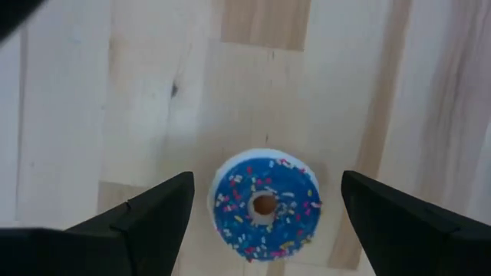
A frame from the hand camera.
The camera is separated from the coin-small blue sprinkled donut at (265, 204) by 10.4 centimeters.
Seen from the wrist camera, the coin-small blue sprinkled donut at (265, 204) is offset from the fingertips by 0.3 centimeters left.
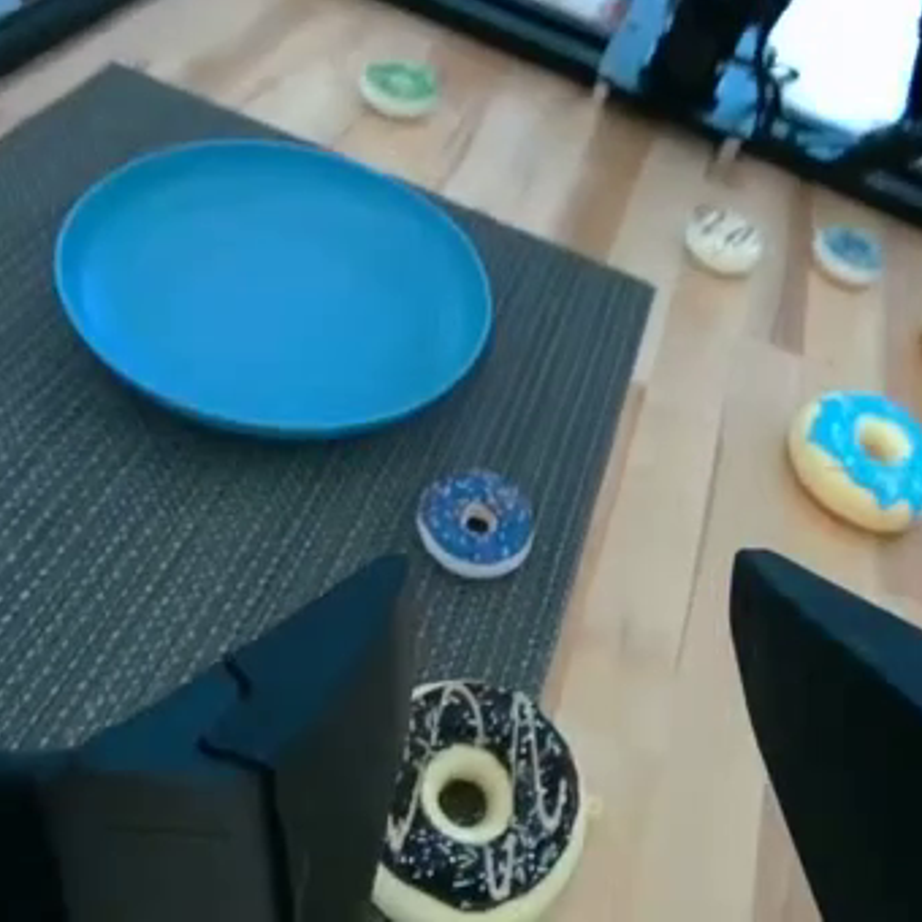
The camera is separated from the dark brown donut at (473, 798) by 29.4 centimeters.
Seen from the wrist camera, the dark brown donut at (473, 798) is offset from the fingertips by 2.0 centimeters left.
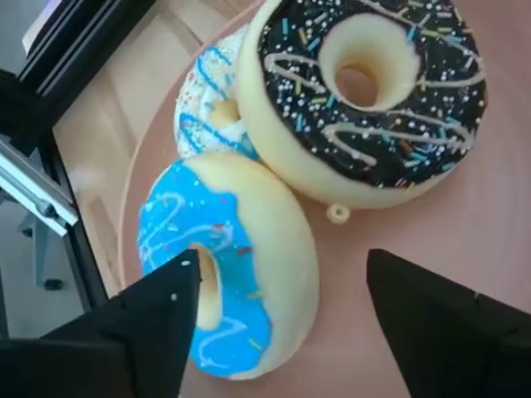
The camera is separated from the pink plate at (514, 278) by 10.6 centimeters.
Seen from the wrist camera, the blue donut is offset from the fingertips by 1.7 centimeters left.
